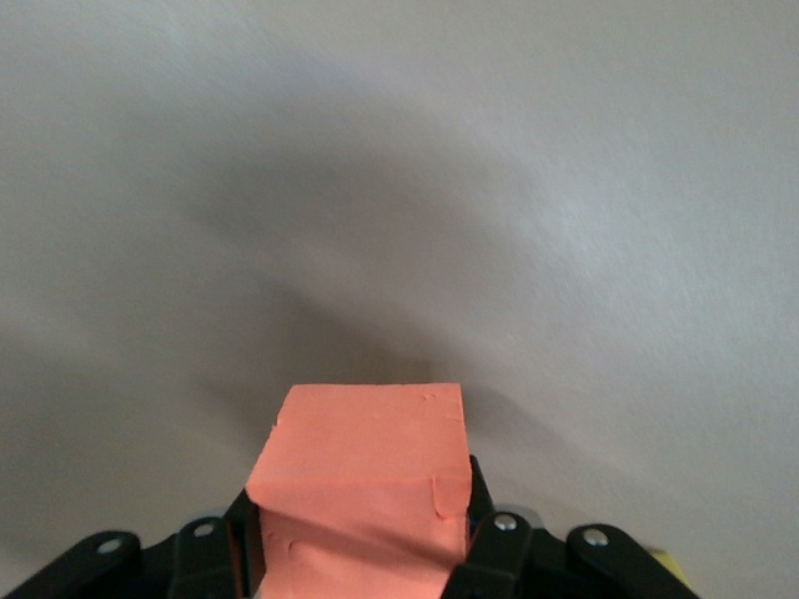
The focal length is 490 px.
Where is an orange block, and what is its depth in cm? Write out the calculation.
Pixel: (358, 483)
Endpoints: (247, 491), (470, 491)
Apparent span = 470 - 247 = 223 px
True span ≈ 5.8 cm
Depth = focal length × true span / apparent span = 490 × 5.8 / 223 = 12.7 cm
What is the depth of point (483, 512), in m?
0.122
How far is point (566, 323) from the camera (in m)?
0.189
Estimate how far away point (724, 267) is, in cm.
17.9
